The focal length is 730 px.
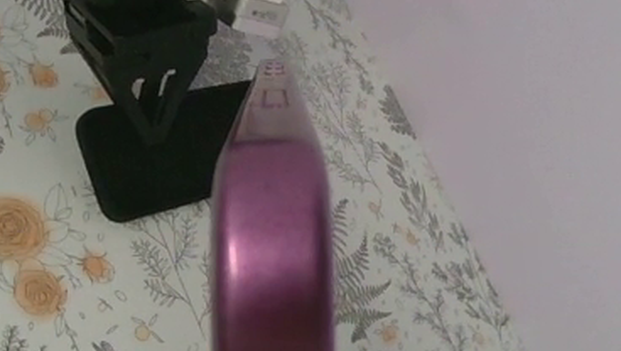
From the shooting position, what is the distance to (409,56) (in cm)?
67.9

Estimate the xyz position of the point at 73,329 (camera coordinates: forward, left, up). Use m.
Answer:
(0.406, 0.135, -0.087)

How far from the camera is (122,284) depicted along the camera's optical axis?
1.433 feet

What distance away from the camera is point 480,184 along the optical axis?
2.099 ft

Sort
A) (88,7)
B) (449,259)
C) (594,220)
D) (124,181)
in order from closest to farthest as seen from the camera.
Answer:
(88,7) → (124,181) → (594,220) → (449,259)

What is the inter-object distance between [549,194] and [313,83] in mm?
216

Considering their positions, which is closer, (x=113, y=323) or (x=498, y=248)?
(x=113, y=323)

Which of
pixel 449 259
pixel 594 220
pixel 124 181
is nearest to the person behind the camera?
pixel 124 181

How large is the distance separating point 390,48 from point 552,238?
0.760 feet

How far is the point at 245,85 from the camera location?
0.57m

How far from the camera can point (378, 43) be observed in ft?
2.31

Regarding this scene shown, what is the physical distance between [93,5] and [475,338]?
15.36 inches

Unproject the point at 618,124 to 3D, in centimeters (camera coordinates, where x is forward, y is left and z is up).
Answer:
(54.4, -22.6, 3.8)

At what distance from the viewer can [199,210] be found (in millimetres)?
497

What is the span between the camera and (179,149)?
501mm

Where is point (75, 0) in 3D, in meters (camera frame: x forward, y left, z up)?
(0.423, 0.141, 0.104)

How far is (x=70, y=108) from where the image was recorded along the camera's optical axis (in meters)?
0.48

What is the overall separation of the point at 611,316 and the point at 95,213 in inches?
15.38

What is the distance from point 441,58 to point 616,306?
252mm

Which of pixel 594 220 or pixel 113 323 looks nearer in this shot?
pixel 113 323

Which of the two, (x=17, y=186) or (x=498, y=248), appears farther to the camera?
(x=498, y=248)

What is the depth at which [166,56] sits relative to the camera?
1.377 ft

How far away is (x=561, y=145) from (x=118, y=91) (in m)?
0.35
